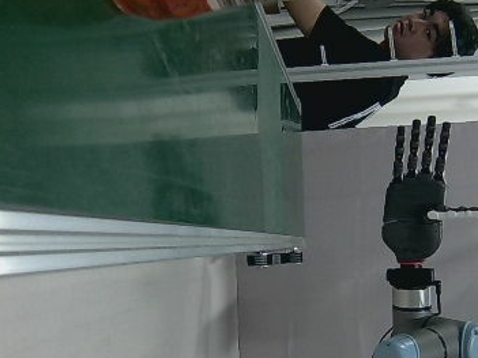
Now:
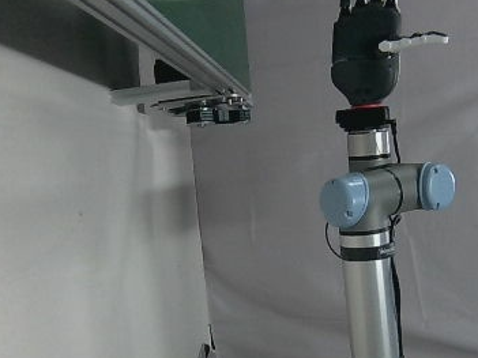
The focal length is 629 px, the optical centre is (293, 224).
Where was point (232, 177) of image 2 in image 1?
[273, 297]
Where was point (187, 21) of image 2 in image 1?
[280, 218]
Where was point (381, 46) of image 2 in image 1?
[430, 215]
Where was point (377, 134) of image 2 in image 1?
[422, 290]
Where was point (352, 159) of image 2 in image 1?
[396, 309]
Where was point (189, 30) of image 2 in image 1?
[280, 224]
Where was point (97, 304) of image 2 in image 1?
out of view
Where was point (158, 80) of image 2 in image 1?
hidden
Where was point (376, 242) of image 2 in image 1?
out of view
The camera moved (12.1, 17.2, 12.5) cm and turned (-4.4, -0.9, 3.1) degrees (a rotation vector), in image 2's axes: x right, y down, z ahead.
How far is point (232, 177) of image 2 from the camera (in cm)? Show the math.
Match in image 1: (273, 297)
Lens distortion: small
With the camera's turn undone = (273, 297) rotated by (4.4, 0.9, -3.1) degrees = (286, 249)
Disparity in y = 249 − 177 = 72 px
Pixels from centre = 249 − 224 = 25 px
Depth = (focal length × move down − pixels from centre × move ahead) / disparity = (629 × 17.2 − 25 × 12.5) / 72 = (10818.8 − 312.5) / 72 = 10506.3 / 72 = 145.9 cm
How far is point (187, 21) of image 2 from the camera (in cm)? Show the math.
Match in image 1: (280, 218)
Lens distortion: small
With the camera's turn undone = (280, 218) rotated by (4.4, 0.9, -3.1) degrees = (288, 170)
Disparity in y = 170 − 21 = 149 px
Pixels from centre = 170 − 224 = -54 px
Depth = (focal length × move down − pixels from centre × move ahead) / disparity = (629 × 17.2 − (-54) × 12.5) / 149 = (10818.8 − (-675)) / 149 = 11493.8 / 149 = 77.1 cm
